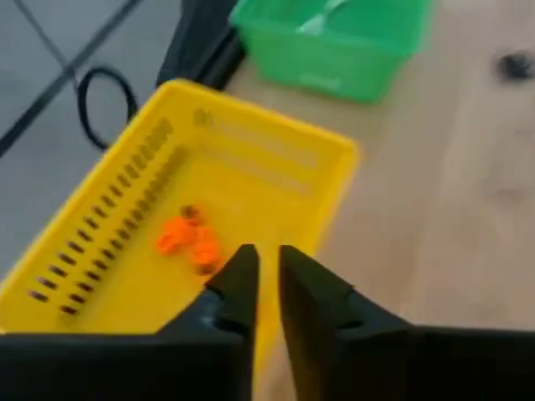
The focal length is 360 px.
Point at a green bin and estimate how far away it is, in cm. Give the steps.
Position in the image: (343, 61)
Edges: (247, 50), (417, 50)
Apparent size = 417 - 247 = 170 px
Actual size ~ 10.4 cm
Depth = focal length * actual size / apparent size = 360 * 10.4 / 170 = 22.0 cm
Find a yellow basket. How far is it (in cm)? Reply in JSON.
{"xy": [210, 152], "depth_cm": 23.0}
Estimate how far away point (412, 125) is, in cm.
23.8
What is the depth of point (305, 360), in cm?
7.6
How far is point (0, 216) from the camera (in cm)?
121.9
